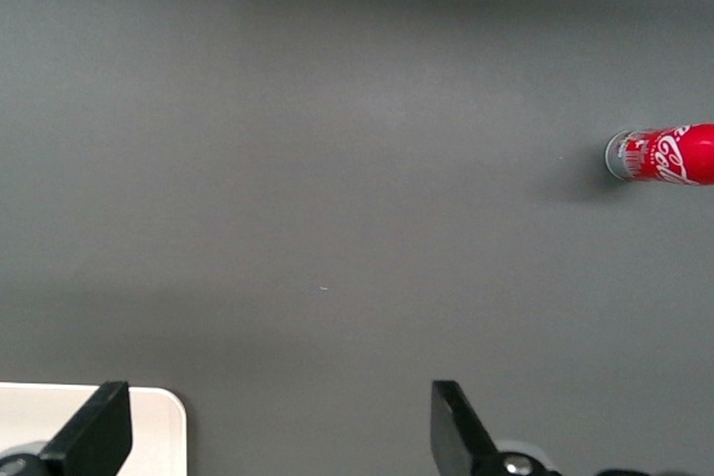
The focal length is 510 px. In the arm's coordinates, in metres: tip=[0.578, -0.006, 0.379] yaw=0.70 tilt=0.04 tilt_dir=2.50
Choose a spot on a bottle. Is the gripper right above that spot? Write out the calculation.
Bottle: pixel (685, 155)
Going straight down, the gripper lands at: (303, 231)
Offset right in the image ≈ 0.313 m
Offset up in the image ≈ 0.069 m
Image right, in the arm's axes = (cos(yaw), sin(yaw)) = (cos(0.70), sin(0.70)) = (0.765, 0.644)
Image up, in the arm's axes = (-sin(yaw), cos(yaw)) = (-0.644, 0.765)
Move = offset right × image right + offset up × image up = 0.313 × (0.765, 0.644) + 0.069 × (-0.644, 0.765) = (0.195, 0.254) m
New position = tip + move = (0.578, -0.006) + (0.195, 0.254) = (0.773, 0.248) m
Length of the move = √(0.195² + 0.254²) = 0.320 m
Lined up (within 0.02 m)? 0.320 ≥ 0.02, so no
